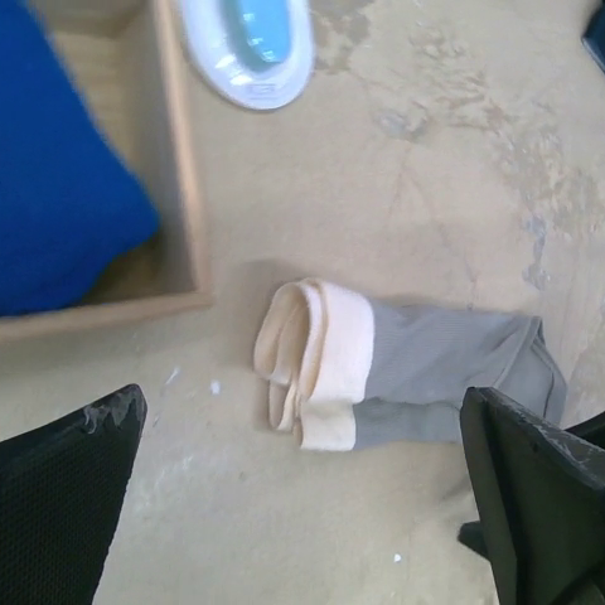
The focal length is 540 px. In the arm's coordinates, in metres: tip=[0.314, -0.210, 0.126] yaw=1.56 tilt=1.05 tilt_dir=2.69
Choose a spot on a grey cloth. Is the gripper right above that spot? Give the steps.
Grey cloth: pixel (446, 352)
Spot straight below the gripper: (168, 378)
Offset right in the picture ≈ 0.152 m
Offset up in the picture ≈ 0.012 m
Picture right, in the arm's axes = (cos(yaw), sin(yaw)) = (cos(1.56), sin(1.56)) = (0.011, 1.000)
Picture up, in the arm's axes = (-sin(yaw), cos(yaw)) = (-1.000, 0.011)
Move = offset right · picture right + offset up · picture up = 0.152 · (0.011, 1.000) + 0.012 · (-1.000, 0.011) = (-0.010, 0.152) m
Target = tip + move = (0.314, -0.210) + (-0.010, 0.152) = (0.304, -0.058) m
Distance to move = √((-0.010)² + 0.152²) = 0.152 m
Lined up (within 0.02 m)? 0.152 ≥ 0.02, so no
